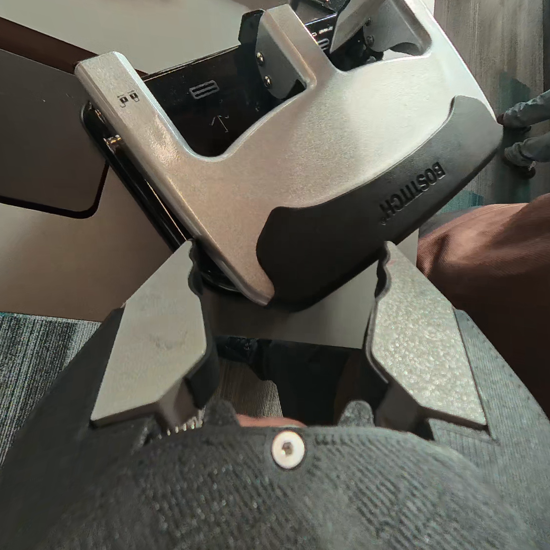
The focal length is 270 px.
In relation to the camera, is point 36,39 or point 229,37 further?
point 229,37

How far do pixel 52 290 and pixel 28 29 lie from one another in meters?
0.171

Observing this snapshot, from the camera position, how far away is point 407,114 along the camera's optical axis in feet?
0.536

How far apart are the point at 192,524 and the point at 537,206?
1.051 ft

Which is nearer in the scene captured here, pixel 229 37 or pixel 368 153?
pixel 368 153

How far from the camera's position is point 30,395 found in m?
0.812

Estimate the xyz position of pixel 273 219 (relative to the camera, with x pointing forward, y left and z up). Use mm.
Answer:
(134, 0, 29)

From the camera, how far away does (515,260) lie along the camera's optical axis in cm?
16.6

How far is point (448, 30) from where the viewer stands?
4.731 ft

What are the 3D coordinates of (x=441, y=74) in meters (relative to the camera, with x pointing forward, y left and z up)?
(0.177, -0.119, 0.144)

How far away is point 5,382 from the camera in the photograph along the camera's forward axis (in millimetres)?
800

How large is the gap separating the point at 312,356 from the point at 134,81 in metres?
0.259

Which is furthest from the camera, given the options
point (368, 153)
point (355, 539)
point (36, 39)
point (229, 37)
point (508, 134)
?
point (508, 134)

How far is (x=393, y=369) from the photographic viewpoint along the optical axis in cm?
6.8

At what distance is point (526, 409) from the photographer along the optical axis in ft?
0.191

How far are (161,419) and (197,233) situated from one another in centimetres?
8.6

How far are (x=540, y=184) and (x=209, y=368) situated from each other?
2.399 meters

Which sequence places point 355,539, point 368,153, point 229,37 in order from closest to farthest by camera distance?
point 355,539
point 368,153
point 229,37

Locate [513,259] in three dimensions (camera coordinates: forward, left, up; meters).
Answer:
(0.168, -0.160, 0.011)

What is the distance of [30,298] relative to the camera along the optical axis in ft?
0.558

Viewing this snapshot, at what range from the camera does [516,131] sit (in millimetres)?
1552

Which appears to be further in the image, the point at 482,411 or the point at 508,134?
the point at 508,134

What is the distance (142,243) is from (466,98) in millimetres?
249
